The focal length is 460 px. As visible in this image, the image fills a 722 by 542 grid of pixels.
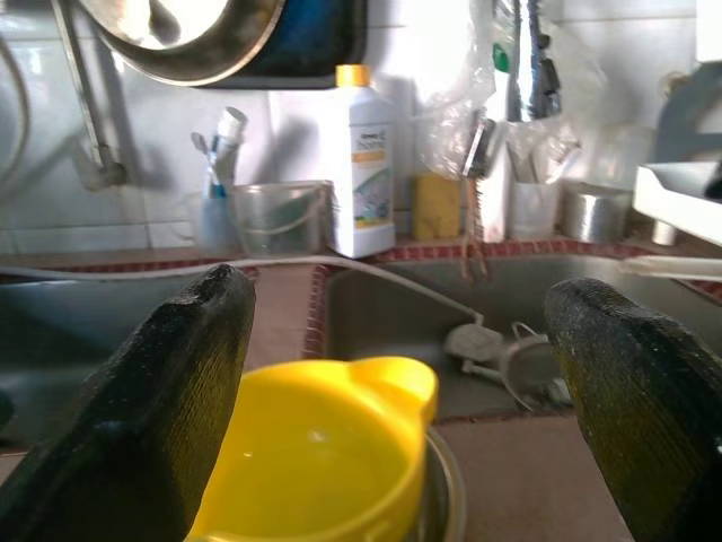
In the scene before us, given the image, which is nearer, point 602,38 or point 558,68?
point 558,68

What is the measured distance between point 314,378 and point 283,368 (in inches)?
0.67

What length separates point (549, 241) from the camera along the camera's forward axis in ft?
2.038

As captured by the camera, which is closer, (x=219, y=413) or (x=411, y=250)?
(x=219, y=413)

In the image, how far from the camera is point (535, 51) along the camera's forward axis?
0.410 meters

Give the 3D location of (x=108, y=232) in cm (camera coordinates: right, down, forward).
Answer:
(-36.2, -4.4, 64.4)

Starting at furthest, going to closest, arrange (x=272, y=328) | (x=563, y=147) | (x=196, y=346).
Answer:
(x=563, y=147), (x=272, y=328), (x=196, y=346)

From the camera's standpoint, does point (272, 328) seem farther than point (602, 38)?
No

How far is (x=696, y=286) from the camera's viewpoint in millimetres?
484

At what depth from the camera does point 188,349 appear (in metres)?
0.067

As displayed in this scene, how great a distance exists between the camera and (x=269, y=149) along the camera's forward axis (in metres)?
0.621

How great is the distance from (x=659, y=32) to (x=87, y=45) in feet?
2.405

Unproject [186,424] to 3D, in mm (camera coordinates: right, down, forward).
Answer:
(-26, 23, 66)

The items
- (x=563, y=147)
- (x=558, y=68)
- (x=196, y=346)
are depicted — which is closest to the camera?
(x=196, y=346)

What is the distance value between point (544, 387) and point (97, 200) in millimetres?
633

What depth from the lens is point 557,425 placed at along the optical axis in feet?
0.911

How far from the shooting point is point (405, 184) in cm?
64.2

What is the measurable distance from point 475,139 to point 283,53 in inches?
9.84

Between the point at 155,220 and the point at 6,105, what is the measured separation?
22.2 cm

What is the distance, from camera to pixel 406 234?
65.2cm

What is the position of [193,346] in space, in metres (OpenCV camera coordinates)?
(-0.025, 0.012, 0.068)

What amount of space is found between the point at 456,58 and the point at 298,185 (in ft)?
0.880

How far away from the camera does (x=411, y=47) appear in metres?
0.588
